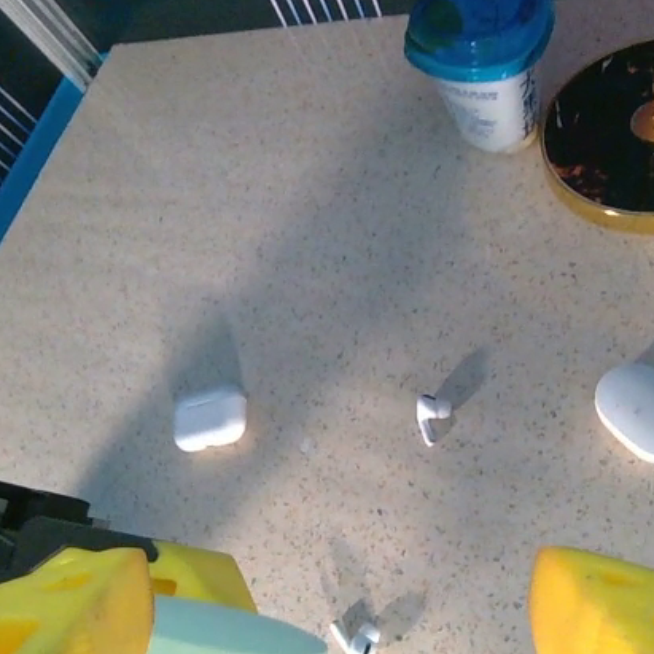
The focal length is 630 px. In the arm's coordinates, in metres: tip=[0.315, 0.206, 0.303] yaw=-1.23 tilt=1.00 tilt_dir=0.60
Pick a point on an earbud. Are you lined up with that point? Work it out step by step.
Earbud: at (362, 648)
Where the gripper would land, going straight down: (542, 652)
Error right in the image ~ -0.097 m
Error up in the image ~ 0.004 m
Image right, in the arm's axes = (cos(yaw), sin(yaw)) = (cos(-1.23), sin(-1.23)) = (0.334, -0.942)
Image up, in the arm's axes = (-sin(yaw), cos(yaw)) = (0.942, 0.334)
Move = error right * image right + error up * image up = -0.097 * (0.334, -0.942) + 0.004 * (0.942, 0.334) = (-0.029, 0.093) m
New position = tip + move = (0.315, 0.206) + (-0.029, 0.093) = (0.286, 0.299) m
Distance to move = sqrt((-0.029)**2 + 0.093**2) = 0.097 m
Lined up (within 0.02 m)? 0.097 >= 0.02, so no
